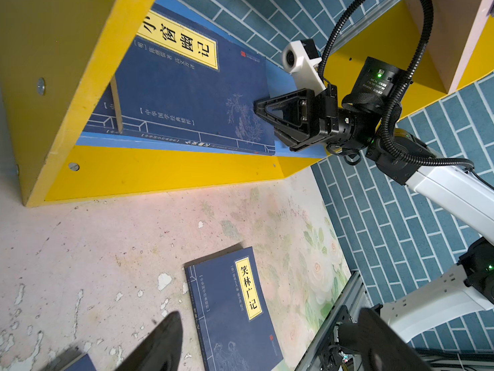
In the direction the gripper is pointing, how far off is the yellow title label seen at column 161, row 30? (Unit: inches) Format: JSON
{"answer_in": 7.5}

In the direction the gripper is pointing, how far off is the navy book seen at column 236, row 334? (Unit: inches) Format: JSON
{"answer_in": 6.3}

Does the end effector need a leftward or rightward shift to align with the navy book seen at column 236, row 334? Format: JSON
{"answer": "left"}

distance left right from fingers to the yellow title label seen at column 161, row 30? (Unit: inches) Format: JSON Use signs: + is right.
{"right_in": -3.9}

